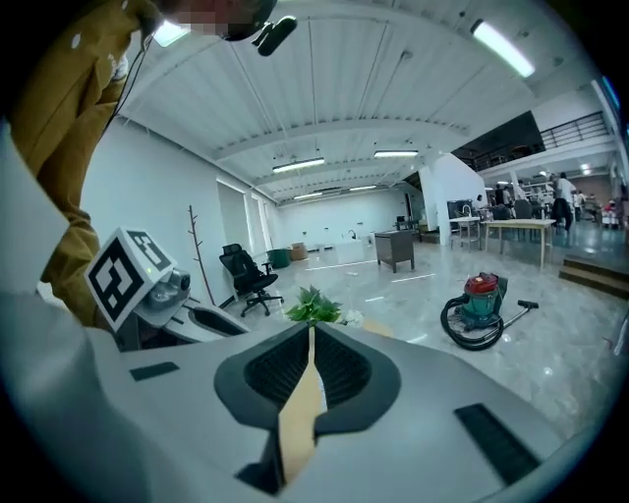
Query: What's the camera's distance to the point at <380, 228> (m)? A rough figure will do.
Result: The z-distance from the camera to the point at <380, 228> is 5.0 m.
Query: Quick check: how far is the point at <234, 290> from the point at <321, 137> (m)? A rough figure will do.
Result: The direct distance between the point at <234, 290> and the point at <321, 137> works out to 3.6 m.
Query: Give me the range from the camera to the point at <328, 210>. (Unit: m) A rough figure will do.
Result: The depth of the point at <328, 210> is 5.0 m.
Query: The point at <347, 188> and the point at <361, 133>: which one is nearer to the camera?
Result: Of the point at <347, 188> and the point at <361, 133>, the one in front from the camera's view is the point at <361, 133>.
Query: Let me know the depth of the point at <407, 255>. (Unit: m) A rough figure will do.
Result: The depth of the point at <407, 255> is 2.6 m.
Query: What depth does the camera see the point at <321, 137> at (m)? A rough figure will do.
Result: The distance from the camera to the point at <321, 137> comes out to 2.6 m.
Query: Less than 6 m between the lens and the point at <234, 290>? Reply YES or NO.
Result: YES
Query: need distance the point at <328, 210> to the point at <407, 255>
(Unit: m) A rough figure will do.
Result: A string stretched from the point at <328, 210> to the point at <407, 255> would measure 3.1 m.
